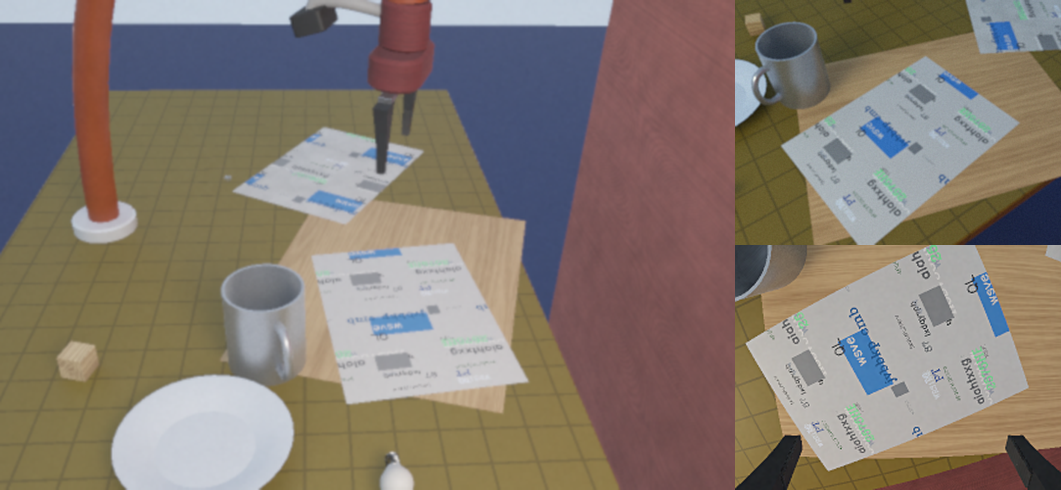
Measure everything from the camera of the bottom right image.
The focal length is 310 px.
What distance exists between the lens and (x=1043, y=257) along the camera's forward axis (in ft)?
1.054

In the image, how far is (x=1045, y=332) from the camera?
351mm

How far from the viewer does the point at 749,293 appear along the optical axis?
0.767 ft

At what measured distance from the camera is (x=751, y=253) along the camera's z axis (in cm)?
31.5

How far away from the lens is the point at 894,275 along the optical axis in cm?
33.0

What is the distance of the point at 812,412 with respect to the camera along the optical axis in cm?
38.6

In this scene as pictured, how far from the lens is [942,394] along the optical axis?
0.377m
